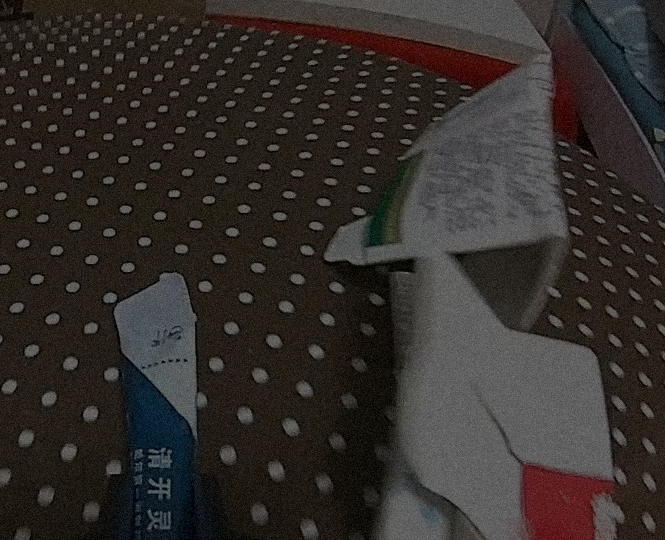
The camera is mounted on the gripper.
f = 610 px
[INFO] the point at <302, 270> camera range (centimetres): 18.1
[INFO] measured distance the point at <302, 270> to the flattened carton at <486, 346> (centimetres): 5.8
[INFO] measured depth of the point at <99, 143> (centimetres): 20.8
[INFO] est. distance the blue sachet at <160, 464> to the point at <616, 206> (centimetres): 21.0
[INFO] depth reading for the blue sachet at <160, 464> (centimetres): 11.5
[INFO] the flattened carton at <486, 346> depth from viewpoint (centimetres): 16.0
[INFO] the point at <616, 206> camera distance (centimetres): 23.8
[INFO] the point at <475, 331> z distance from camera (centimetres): 15.7
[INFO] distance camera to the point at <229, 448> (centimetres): 13.9
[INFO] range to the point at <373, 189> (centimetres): 21.3
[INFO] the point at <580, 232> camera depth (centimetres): 21.9
